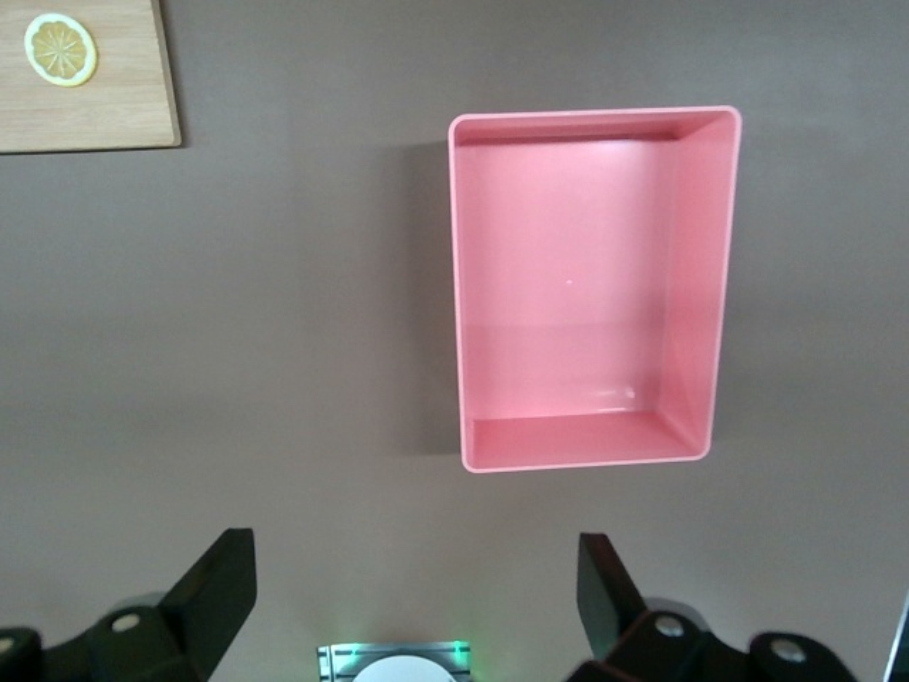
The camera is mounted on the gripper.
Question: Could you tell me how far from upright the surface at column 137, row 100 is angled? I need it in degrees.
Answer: 88°

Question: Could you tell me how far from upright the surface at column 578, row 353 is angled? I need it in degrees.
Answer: 90°

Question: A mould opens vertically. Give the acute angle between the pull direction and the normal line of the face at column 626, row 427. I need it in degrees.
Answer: 88°

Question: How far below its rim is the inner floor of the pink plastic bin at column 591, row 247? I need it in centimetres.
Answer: 10 cm

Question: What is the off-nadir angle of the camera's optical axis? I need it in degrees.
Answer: 16°

